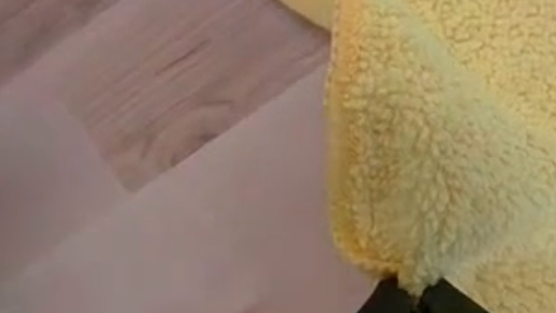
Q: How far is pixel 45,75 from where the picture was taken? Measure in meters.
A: 0.17 m
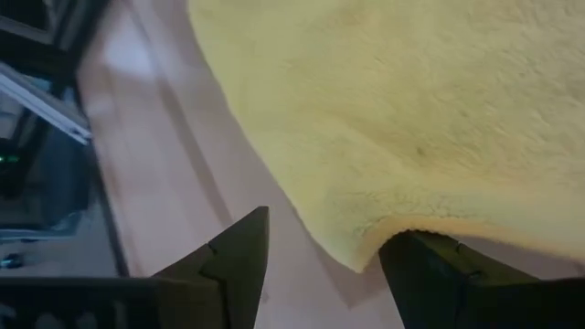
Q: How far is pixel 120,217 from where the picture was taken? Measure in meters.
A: 0.29 m
